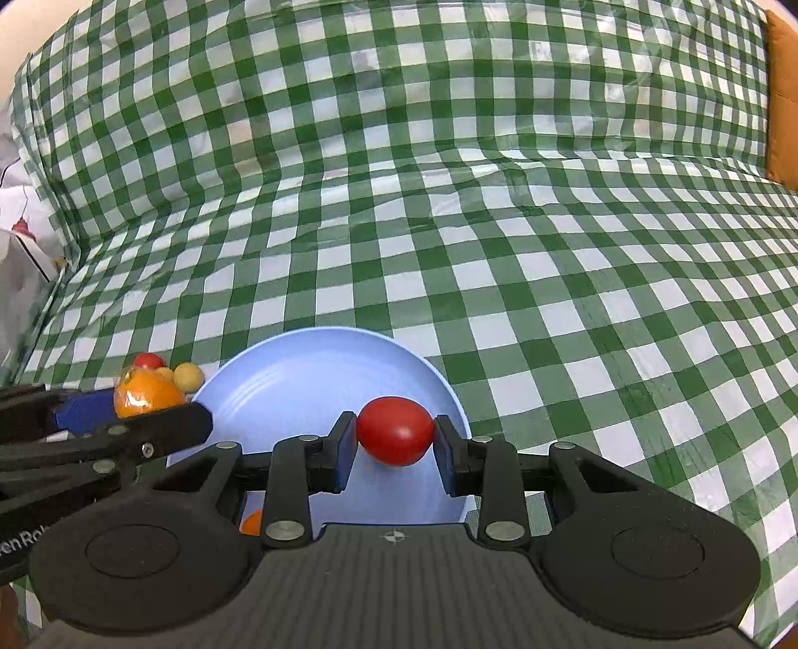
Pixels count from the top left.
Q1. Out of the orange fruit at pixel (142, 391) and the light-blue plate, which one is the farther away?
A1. the light-blue plate

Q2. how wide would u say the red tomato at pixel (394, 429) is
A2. 0.030m

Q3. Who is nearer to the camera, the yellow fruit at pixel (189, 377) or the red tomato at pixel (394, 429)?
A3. the red tomato

